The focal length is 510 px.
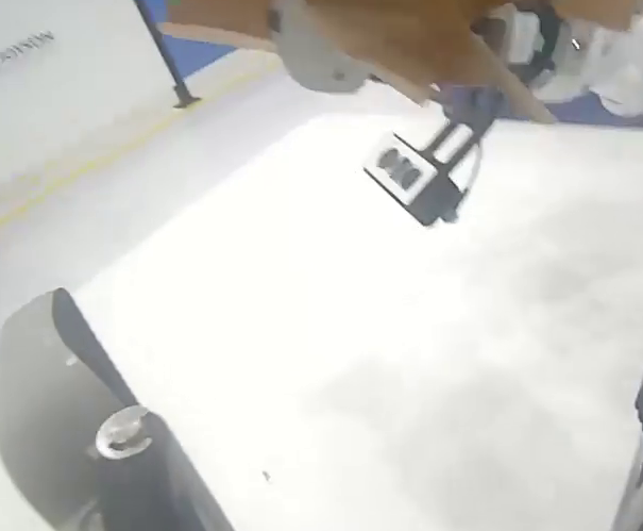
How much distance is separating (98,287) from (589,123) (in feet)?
2.00

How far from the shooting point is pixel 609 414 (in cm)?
29.2

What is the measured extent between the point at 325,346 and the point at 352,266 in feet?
0.34

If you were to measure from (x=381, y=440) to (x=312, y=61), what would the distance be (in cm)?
23.7

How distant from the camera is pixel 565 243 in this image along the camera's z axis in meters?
0.43

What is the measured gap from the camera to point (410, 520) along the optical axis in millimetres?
288

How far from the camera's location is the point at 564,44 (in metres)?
0.28

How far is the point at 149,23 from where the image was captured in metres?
3.22

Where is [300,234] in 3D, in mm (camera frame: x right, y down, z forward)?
(-22, -34, 579)

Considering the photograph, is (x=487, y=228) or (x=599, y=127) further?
(x=599, y=127)

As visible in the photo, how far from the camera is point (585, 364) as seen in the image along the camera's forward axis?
12.83 inches

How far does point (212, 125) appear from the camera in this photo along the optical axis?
315.4 cm

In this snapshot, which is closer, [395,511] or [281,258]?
[395,511]

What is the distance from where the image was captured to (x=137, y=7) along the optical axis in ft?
10.31

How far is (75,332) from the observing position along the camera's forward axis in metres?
0.11

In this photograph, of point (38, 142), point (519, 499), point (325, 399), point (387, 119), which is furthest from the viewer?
point (38, 142)

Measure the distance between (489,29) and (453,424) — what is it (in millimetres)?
239

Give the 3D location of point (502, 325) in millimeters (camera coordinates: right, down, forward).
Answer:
(141, 46, 381)

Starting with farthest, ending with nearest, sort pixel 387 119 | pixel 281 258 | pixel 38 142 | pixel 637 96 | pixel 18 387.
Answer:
pixel 38 142
pixel 387 119
pixel 281 258
pixel 637 96
pixel 18 387

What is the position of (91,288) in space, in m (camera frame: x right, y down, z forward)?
(-0.260, 0.028, 0.628)

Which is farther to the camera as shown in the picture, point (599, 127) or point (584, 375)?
point (599, 127)

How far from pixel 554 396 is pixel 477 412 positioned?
0.05 metres

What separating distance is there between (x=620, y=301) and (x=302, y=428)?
0.851 ft
